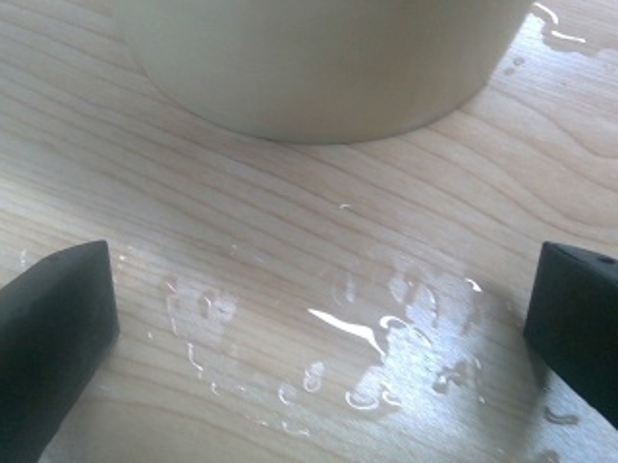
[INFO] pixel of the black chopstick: no black chopstick visible
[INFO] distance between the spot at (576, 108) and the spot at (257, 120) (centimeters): 10.3
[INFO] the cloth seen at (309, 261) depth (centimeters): not in view
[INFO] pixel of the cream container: (319, 66)
